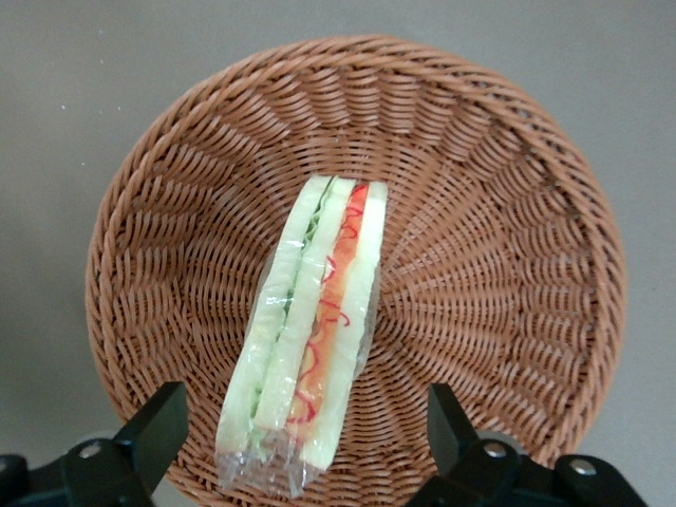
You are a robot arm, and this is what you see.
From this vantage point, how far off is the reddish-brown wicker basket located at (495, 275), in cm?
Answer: Looks like 25.9 cm.
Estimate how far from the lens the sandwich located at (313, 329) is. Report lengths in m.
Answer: Roughly 0.178 m.
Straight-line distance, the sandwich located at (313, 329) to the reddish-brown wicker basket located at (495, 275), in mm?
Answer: Around 138 mm.
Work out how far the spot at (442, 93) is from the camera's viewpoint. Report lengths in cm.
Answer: 20.8 cm or so.
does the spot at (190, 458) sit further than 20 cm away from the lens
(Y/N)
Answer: Y
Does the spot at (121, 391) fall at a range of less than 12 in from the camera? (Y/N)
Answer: Y
